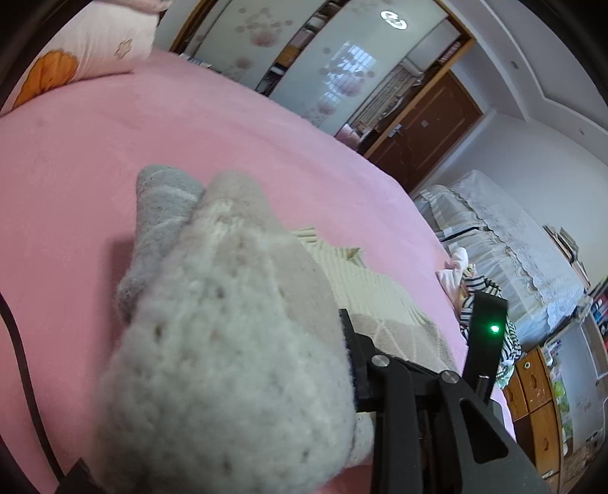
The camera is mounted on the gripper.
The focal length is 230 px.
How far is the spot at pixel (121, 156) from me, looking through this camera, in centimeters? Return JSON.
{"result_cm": 20.2}
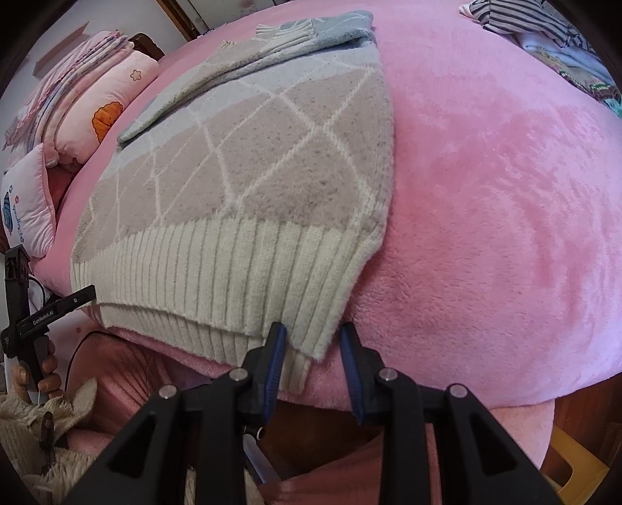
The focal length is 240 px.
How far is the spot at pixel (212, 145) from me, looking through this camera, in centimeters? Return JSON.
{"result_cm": 16.3}
